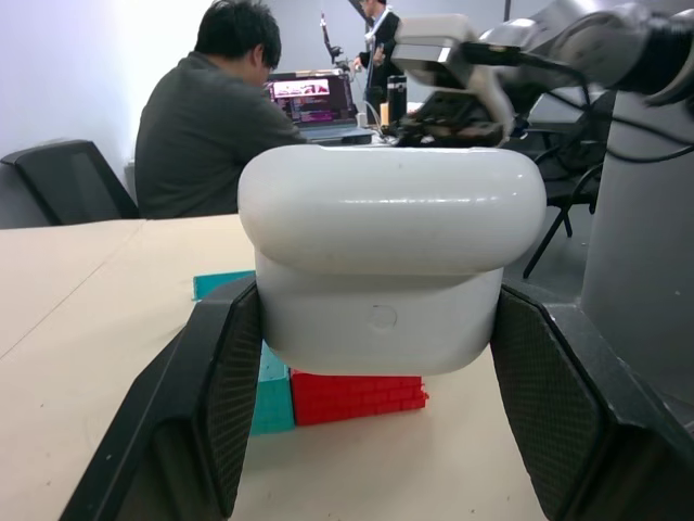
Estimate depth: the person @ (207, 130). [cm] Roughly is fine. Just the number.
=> 91
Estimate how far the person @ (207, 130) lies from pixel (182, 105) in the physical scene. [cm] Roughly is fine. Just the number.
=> 8
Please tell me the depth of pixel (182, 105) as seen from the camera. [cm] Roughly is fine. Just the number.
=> 91
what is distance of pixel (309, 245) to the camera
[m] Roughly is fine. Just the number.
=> 0.08
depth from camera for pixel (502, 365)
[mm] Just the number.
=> 89
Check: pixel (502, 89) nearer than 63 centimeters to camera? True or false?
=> true
